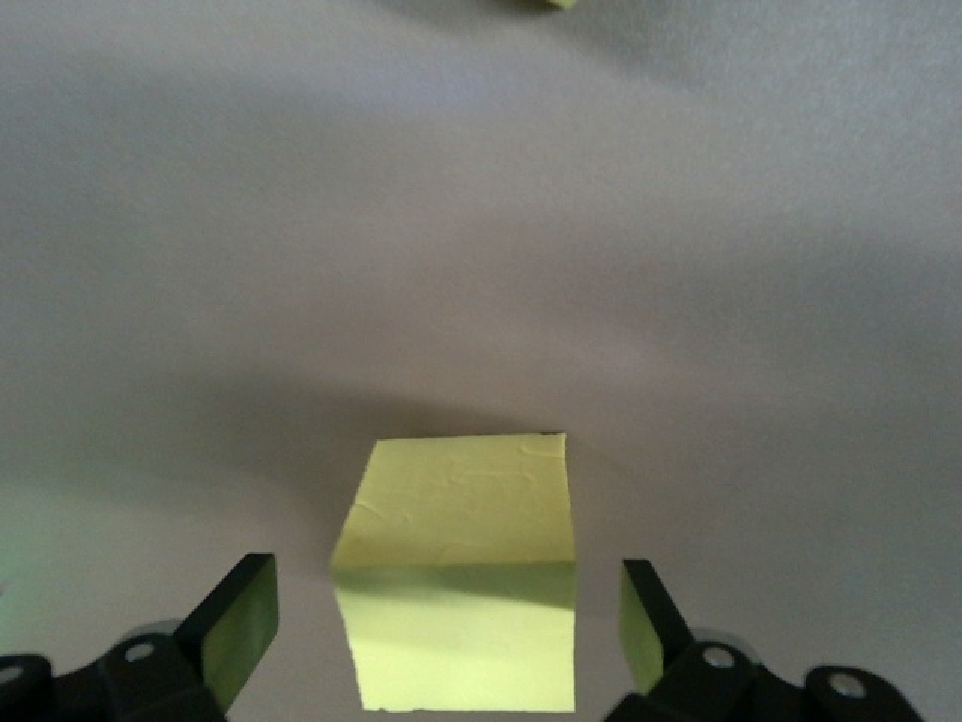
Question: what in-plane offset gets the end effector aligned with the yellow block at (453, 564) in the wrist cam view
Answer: 0.2 centimeters to the right, 1.6 centimeters up.

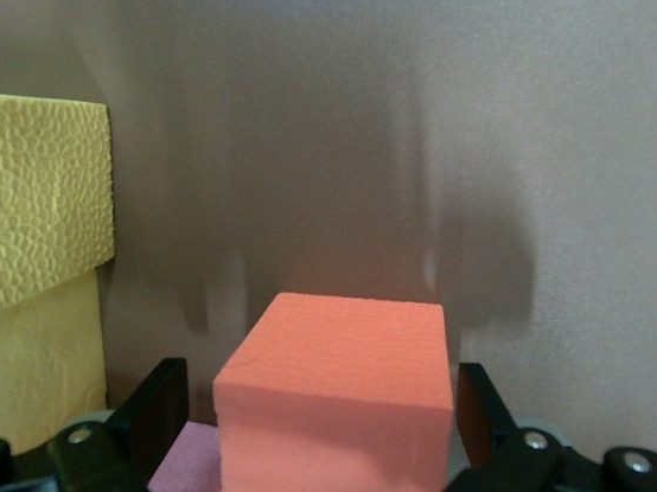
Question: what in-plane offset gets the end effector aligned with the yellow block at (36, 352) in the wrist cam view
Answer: 9.4 centimeters to the left, 1.7 centimeters up.

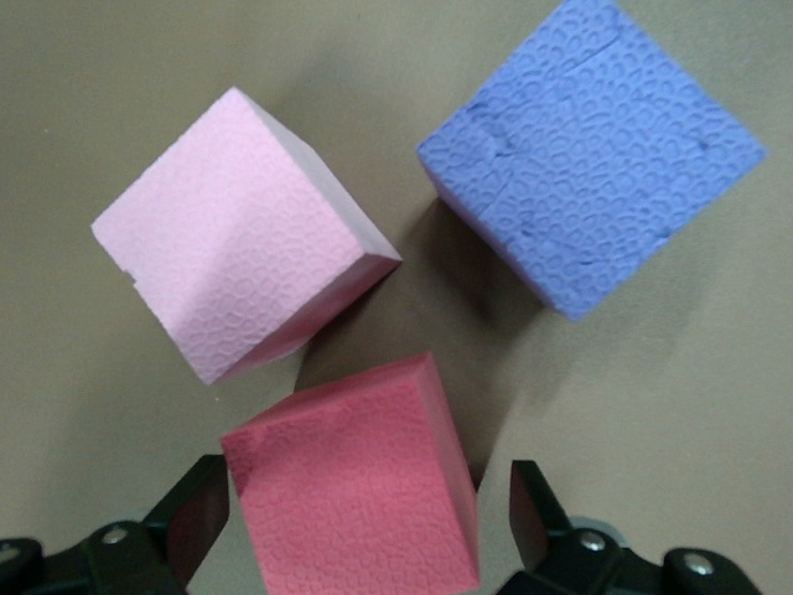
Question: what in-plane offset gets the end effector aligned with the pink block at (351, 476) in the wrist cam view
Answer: 0.3 centimeters to the left, 1.7 centimeters up.

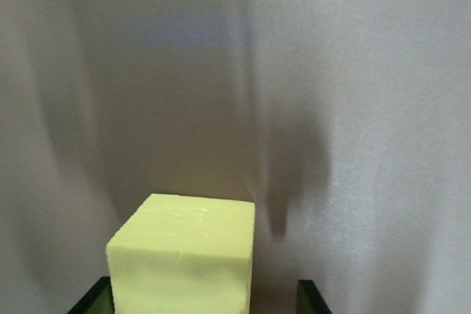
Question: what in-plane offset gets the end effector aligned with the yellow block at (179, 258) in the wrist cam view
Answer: 0.9 centimeters to the left, 3.4 centimeters up.

